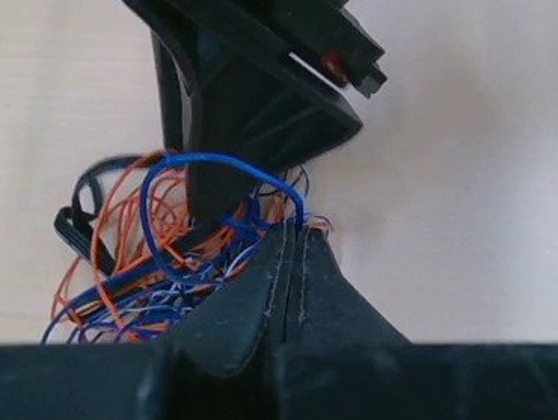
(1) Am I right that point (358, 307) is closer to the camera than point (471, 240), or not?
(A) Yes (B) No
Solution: (A) Yes
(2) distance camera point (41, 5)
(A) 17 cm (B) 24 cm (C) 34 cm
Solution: (C) 34 cm
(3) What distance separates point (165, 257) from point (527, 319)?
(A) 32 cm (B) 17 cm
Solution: (B) 17 cm
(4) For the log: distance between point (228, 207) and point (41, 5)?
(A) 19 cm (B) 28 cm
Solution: (A) 19 cm
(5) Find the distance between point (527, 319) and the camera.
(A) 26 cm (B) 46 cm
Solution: (A) 26 cm
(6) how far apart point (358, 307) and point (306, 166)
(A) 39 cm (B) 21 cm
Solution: (B) 21 cm
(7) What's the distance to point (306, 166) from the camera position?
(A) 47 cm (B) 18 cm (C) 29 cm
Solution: (C) 29 cm
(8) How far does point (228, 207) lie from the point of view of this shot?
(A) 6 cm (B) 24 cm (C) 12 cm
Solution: (B) 24 cm
